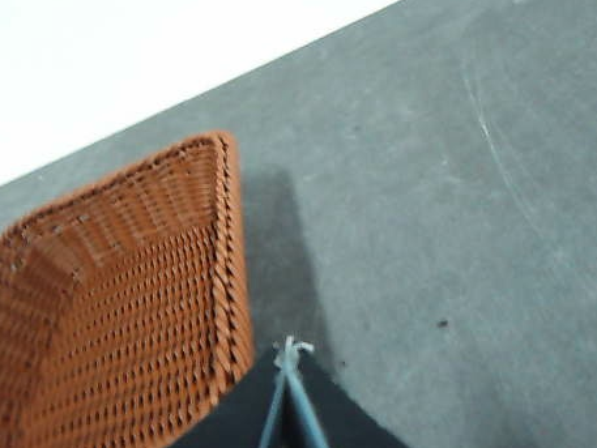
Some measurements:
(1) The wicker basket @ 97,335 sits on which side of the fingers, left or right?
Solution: left
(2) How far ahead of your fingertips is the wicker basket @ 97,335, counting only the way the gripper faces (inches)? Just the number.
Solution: 8.9
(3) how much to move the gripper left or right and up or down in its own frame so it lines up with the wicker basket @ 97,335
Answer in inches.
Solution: left by 5.0 and down by 4.8
